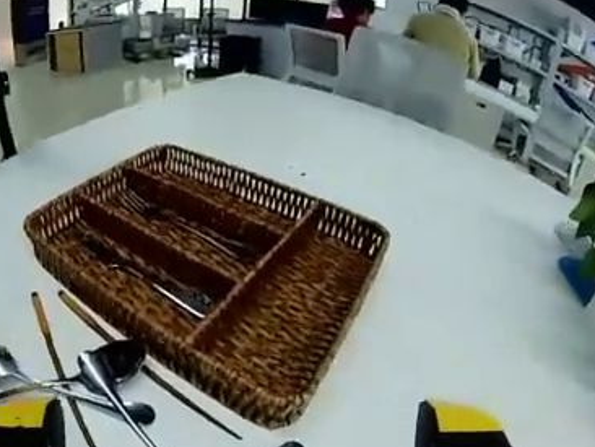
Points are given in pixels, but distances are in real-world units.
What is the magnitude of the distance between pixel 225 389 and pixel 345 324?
4.28 inches

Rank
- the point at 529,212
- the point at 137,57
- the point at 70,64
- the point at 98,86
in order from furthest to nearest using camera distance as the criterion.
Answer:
1. the point at 137,57
2. the point at 70,64
3. the point at 98,86
4. the point at 529,212

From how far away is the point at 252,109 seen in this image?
0.813 metres

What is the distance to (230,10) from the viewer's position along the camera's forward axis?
4695mm

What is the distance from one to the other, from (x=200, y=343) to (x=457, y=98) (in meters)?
1.110

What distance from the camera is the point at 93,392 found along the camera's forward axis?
0.722ft

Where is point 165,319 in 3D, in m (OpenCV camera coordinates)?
(-0.123, 0.090, 0.296)

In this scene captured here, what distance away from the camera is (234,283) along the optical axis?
299mm

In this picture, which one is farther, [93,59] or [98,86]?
[93,59]

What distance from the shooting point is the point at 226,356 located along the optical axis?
10.89 inches

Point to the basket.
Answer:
(330, 329)

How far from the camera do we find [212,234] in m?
0.400

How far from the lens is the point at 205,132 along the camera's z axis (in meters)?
0.662

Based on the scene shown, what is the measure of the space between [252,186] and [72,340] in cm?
29.2

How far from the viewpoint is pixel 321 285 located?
1.211 ft

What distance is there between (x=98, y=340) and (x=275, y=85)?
984 mm

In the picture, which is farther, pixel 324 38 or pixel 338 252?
pixel 324 38

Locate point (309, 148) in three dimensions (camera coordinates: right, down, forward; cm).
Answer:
(2.7, -14.7, 66.8)
